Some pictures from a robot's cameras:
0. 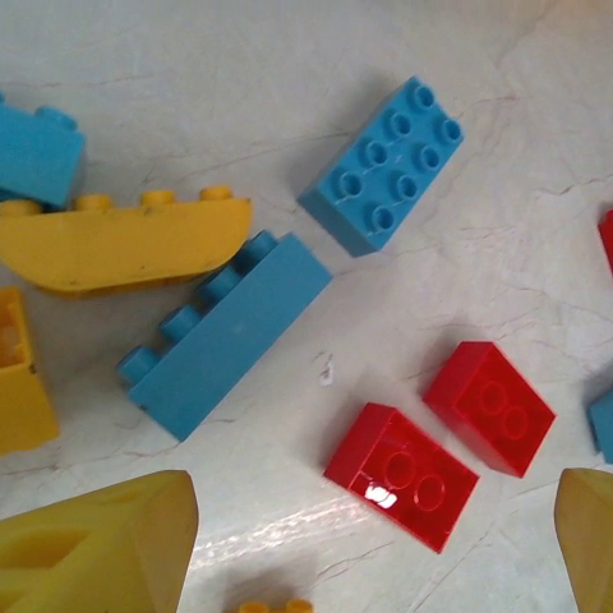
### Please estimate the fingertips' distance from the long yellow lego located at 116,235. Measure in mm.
89 millimetres.

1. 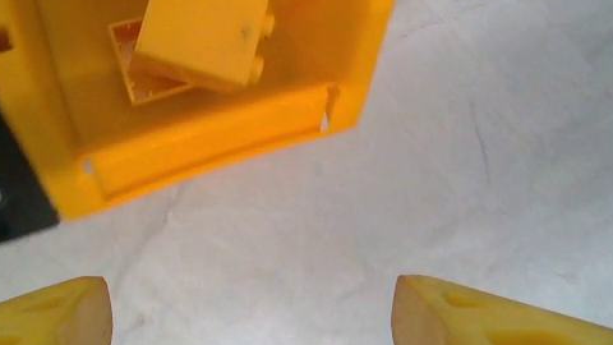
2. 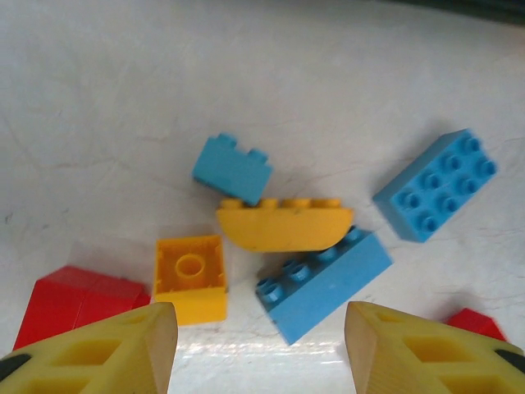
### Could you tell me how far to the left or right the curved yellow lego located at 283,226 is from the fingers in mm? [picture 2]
11 millimetres right.

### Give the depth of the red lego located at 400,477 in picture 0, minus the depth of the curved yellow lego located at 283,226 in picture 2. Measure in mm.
31 millimetres.

